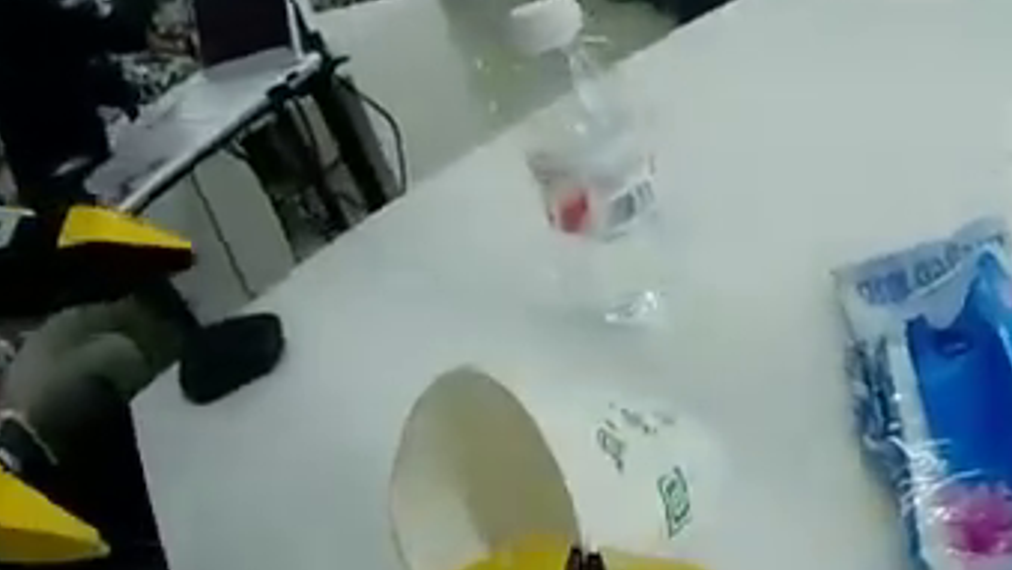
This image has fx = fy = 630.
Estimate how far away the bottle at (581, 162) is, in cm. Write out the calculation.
True size ≈ 5.5 cm
Edges: (536, 177), (643, 142)
Apparent size = sqrt((643 - 536)^2 + (177 - 142)^2) = 113 px
Depth = focal length * true size / apparent size = 630 * 5.5 / 113 = 30.7 cm
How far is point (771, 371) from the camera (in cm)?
29.6
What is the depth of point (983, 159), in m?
0.378
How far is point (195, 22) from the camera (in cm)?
71.3
